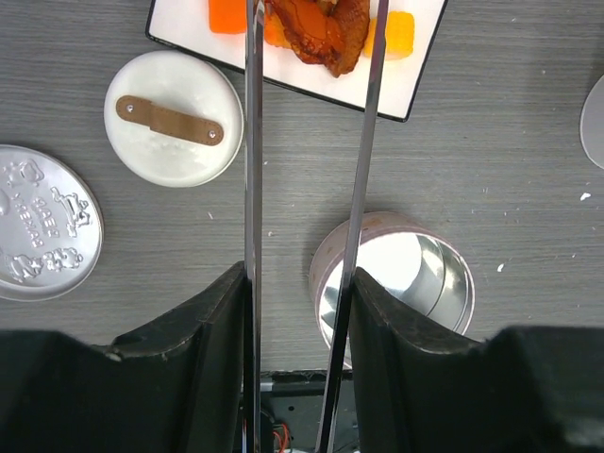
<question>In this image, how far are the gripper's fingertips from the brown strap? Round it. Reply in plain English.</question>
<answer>I estimate 18 centimeters.</answer>
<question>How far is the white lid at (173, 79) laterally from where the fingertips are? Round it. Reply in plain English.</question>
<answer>From here, 10 centimeters left.</answer>
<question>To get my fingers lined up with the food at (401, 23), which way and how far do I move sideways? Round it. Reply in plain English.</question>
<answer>Just about 7 centimeters right.</answer>
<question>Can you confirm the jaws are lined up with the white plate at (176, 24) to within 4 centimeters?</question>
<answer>No</answer>
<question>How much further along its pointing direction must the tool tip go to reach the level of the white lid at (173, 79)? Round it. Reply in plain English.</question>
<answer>18 centimeters ahead.</answer>
